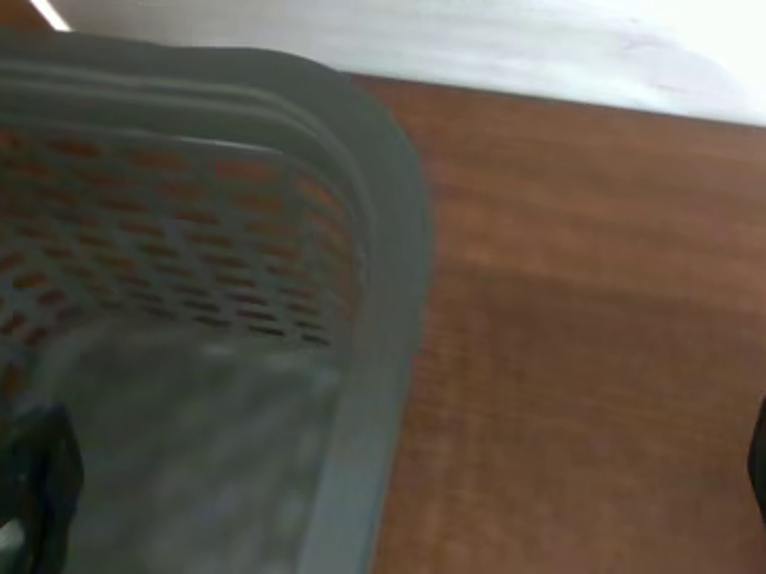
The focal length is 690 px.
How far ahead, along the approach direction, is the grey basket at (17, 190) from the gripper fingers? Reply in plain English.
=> Approximately 213 millimeters.
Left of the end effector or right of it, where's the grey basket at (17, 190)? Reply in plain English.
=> Left, as far as I can tell.
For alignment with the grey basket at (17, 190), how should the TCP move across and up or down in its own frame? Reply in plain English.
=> The gripper should go 186 millimeters to the left and 65 millimeters down.
